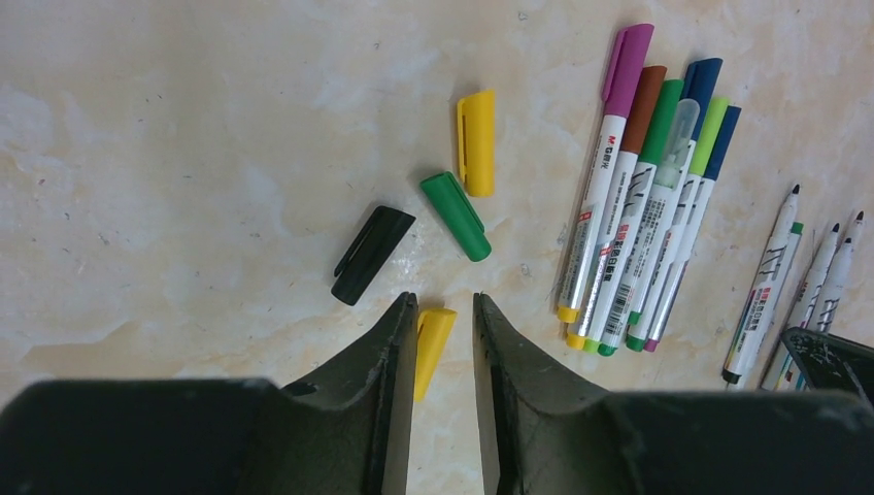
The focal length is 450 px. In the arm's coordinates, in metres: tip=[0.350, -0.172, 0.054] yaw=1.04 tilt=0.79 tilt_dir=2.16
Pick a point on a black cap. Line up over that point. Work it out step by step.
Black cap: at (390, 222)
Going straight down, the gripper lands at: (404, 278)
Gap right in the picture ≈ -0.009 m
Gap up in the picture ≈ 0.025 m
Picture right, in the arm's axes = (cos(yaw), sin(yaw)) = (cos(1.04), sin(1.04)) = (0.506, 0.862)
Picture up, in the arm's axes = (-sin(yaw), cos(yaw)) = (-0.862, 0.506)
Move = gap right · picture right + gap up · picture up = -0.009 · (0.506, 0.862) + 0.025 · (-0.862, 0.506) = (-0.026, 0.005) m
New position = tip + move = (0.350, -0.172) + (-0.026, 0.005) = (0.324, -0.167) m
Length of the move = √((-0.026)² + 0.005²) = 0.026 m
Lined up to begin with (within 0.02 m)? 0.026 ≥ 0.02, so no
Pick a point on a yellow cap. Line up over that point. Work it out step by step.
Yellow cap: at (477, 103)
Going straight down, the gripper lands at: (404, 278)
Gap right in the picture ≈ 0.025 m
Gap up in the picture ≈ 0.069 m
Picture right, in the arm's axes = (cos(yaw), sin(yaw)) = (cos(1.04), sin(1.04)) = (0.506, 0.862)
Picture up, in the arm's axes = (-sin(yaw), cos(yaw)) = (-0.862, 0.506)
Move = gap right · picture right + gap up · picture up = 0.025 · (0.506, 0.862) + 0.069 · (-0.862, 0.506) = (-0.047, 0.056) m
New position = tip + move = (0.350, -0.172) + (-0.047, 0.056) = (0.303, -0.116) m
Length of the move = √((-0.047)² + 0.056²) = 0.073 m
Lined up to begin with (within 0.02 m)? 0.073 ≥ 0.02, so no
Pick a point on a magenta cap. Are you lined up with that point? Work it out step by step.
Magenta cap: at (635, 35)
Going straight down, the gripper lands at: (404, 278)
Gap right in the picture ≈ 0.105 m
Gap up in the picture ≈ 0.103 m
Picture right, in the arm's axes = (cos(yaw), sin(yaw)) = (cos(1.04), sin(1.04)) = (0.506, 0.862)
Picture up, in the arm's axes = (-sin(yaw), cos(yaw)) = (-0.862, 0.506)
Move = gap right · picture right + gap up · picture up = 0.105 · (0.506, 0.862) + 0.103 · (-0.862, 0.506) = (-0.036, 0.143) m
New position = tip + move = (0.350, -0.172) + (-0.036, 0.143) = (0.314, -0.029) m
Length of the move = √((-0.036)² + 0.143²) = 0.147 m
Lined up (within 0.02 m)? 0.147 ≥ 0.02, so no
